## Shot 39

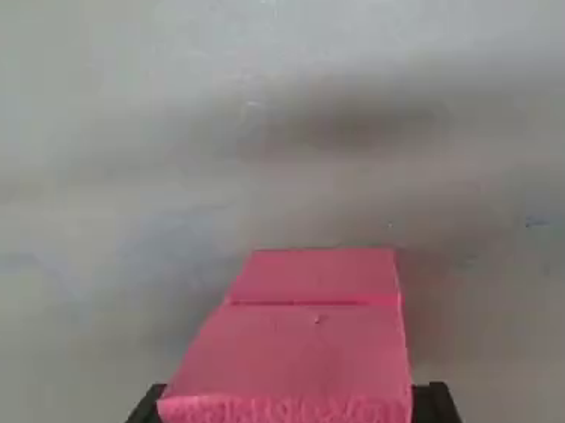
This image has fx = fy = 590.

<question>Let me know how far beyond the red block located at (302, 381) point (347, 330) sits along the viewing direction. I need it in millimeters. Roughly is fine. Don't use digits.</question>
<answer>Twenty-six millimetres</answer>
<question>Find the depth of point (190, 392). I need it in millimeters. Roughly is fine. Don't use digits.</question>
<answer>One hundred twenty-eight millimetres</answer>
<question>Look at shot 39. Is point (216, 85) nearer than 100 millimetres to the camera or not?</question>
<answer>No</answer>
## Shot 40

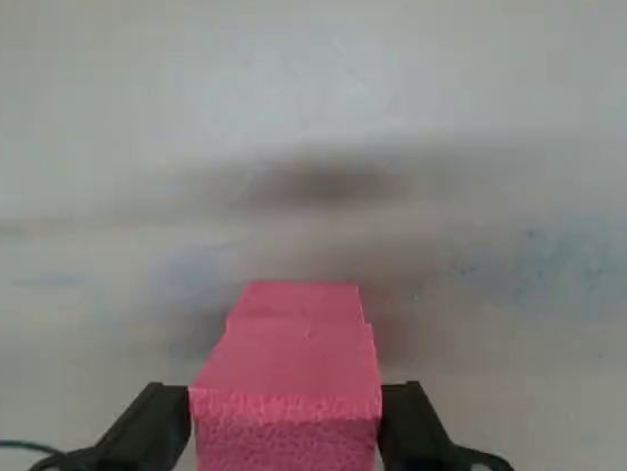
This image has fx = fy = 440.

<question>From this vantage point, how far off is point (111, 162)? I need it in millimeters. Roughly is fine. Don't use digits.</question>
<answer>Two hundred forty-one millimetres</answer>
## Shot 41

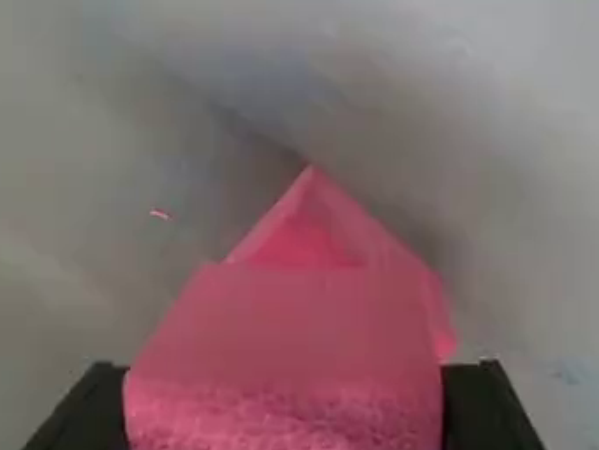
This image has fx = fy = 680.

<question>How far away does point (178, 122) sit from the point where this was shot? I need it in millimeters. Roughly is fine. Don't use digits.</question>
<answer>Two hundred forty-one millimetres</answer>
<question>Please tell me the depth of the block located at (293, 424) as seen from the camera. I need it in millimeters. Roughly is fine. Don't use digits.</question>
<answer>One hundred twenty-six millimetres</answer>
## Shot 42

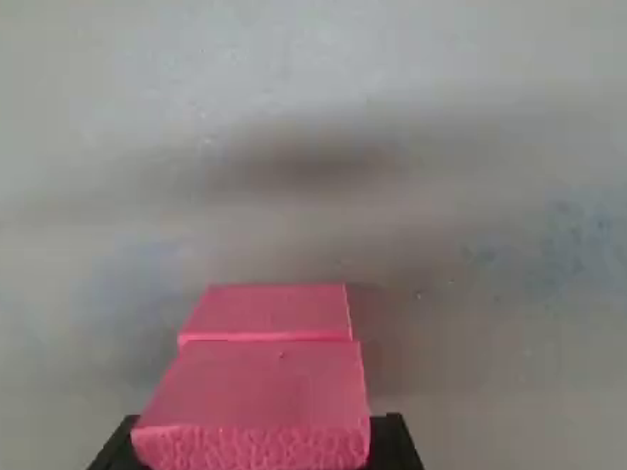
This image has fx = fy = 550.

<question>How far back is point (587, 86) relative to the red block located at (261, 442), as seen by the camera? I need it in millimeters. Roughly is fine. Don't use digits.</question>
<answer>One hundred eleven millimetres</answer>
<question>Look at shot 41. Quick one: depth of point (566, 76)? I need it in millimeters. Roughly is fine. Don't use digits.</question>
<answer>Two hundred twenty-five millimetres</answer>
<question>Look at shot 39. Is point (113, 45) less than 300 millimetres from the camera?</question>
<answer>Yes</answer>
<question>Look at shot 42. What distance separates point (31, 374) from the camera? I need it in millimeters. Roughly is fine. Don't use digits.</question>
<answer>Two hundred fifty-five millimetres</answer>
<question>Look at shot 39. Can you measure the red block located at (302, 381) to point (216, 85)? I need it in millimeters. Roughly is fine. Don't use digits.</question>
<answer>One hundred fifty-two millimetres</answer>
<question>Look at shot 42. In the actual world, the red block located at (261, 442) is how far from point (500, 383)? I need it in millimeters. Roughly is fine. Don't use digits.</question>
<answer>One hundred seventy millimetres</answer>
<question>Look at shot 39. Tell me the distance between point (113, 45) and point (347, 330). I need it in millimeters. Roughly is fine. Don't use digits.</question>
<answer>One hundred sixty-three millimetres</answer>
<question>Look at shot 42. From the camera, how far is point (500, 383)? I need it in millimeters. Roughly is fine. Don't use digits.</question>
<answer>Two hundred fifty-eight millimetres</answer>
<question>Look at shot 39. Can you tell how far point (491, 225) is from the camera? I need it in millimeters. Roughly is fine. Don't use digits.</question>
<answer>Two hundred forty-seven millimetres</answer>
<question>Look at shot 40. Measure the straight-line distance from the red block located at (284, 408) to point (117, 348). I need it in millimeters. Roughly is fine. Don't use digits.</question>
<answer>One hundred seventy-seven millimetres</answer>
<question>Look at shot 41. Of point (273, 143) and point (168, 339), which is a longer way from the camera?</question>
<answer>Point (273, 143)</answer>
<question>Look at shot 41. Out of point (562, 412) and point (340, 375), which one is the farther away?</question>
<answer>Point (562, 412)</answer>
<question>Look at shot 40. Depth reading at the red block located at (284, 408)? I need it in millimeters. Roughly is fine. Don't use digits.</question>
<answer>One hundred twenty-four millimetres</answer>
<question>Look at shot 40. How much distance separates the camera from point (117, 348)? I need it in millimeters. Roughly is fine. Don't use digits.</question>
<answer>Two hundred sixty-one millimetres</answer>
